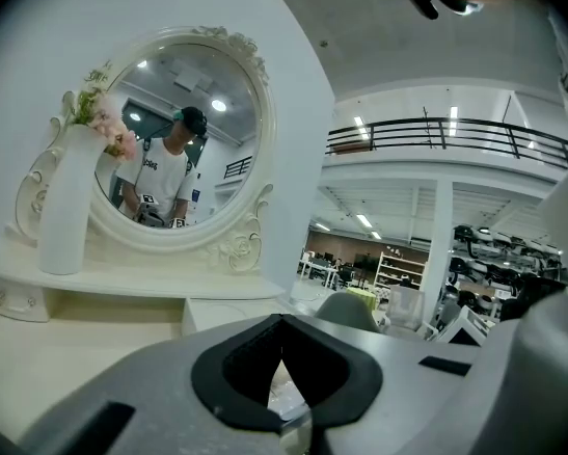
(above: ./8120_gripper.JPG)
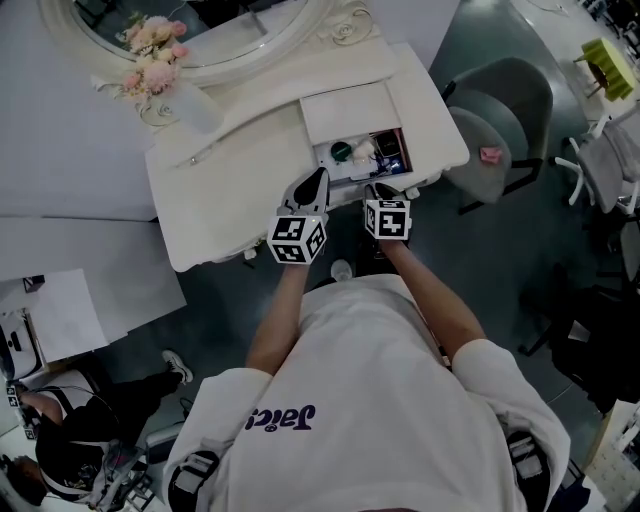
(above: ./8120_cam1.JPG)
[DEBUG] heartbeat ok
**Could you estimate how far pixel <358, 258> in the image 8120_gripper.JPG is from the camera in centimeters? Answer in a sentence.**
The depth is 532.9 cm.

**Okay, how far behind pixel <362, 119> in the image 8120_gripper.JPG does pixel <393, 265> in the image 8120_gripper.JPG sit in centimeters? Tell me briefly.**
156.8 cm.

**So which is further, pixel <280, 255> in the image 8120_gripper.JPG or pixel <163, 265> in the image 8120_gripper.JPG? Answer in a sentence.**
Pixel <280, 255> in the image 8120_gripper.JPG is deeper.

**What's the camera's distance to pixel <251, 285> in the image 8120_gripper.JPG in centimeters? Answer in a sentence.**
It's roughly 43.5 cm from the lens.

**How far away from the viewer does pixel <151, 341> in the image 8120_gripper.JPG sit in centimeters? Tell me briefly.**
Estimated at 19.4 cm.

